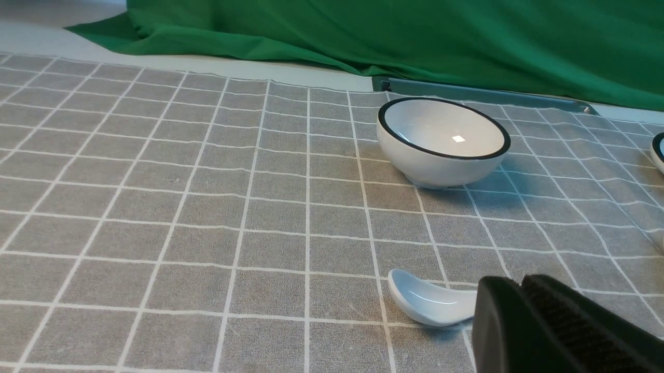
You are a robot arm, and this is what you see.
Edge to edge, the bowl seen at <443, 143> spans 10 cm.
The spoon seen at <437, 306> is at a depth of 29 cm.
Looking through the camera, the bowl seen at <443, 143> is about 44 cm away.
